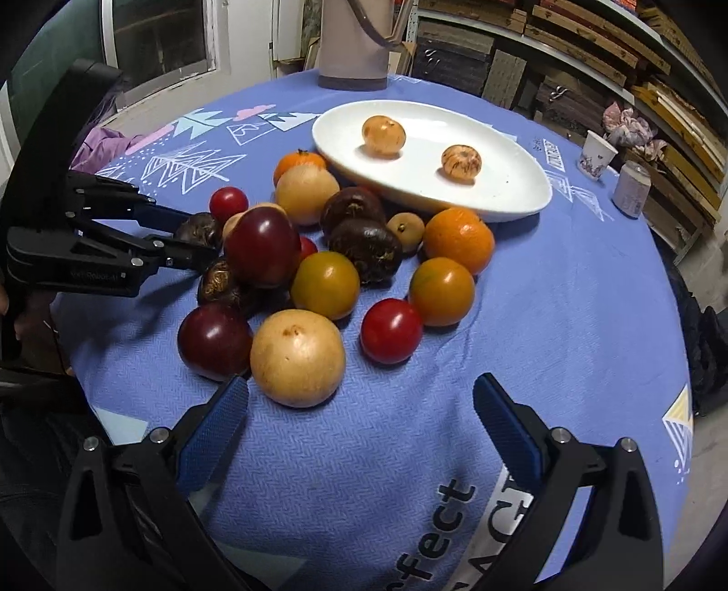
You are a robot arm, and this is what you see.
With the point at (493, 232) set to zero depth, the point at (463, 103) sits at 26.1 cm.
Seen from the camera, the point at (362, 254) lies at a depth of 15.3 cm.
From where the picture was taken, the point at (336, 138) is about 26.2 cm away.
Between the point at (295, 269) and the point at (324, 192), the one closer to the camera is the point at (295, 269).
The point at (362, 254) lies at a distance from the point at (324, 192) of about 5.9 cm.
